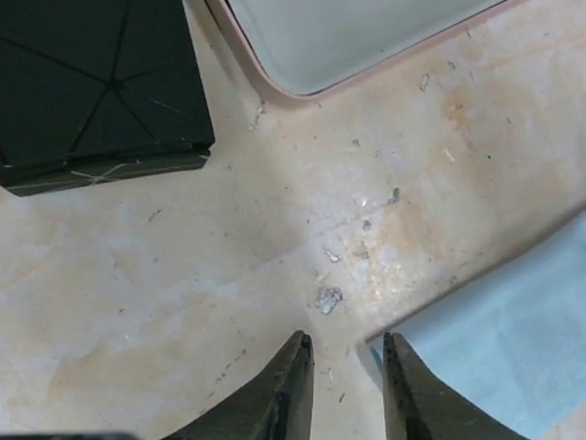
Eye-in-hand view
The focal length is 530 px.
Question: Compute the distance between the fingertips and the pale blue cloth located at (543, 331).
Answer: approx. 93 millimetres

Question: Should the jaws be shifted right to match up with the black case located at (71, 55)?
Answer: no

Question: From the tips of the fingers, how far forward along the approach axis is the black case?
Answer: approx. 32 millimetres

